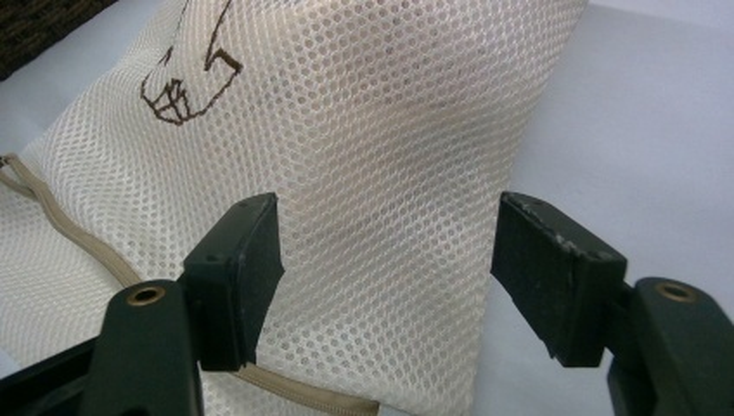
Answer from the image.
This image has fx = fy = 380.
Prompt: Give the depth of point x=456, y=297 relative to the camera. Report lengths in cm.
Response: 13.2 centimetres.

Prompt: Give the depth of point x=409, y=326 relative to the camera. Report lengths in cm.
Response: 12.5 centimetres.

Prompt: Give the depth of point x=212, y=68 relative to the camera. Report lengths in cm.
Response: 13.6 centimetres.

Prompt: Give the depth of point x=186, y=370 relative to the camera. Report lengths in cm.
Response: 5.3 centimetres.

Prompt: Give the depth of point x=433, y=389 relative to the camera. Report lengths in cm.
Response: 11.6 centimetres.

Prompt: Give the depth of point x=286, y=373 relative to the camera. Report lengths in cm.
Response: 11.4 centimetres.

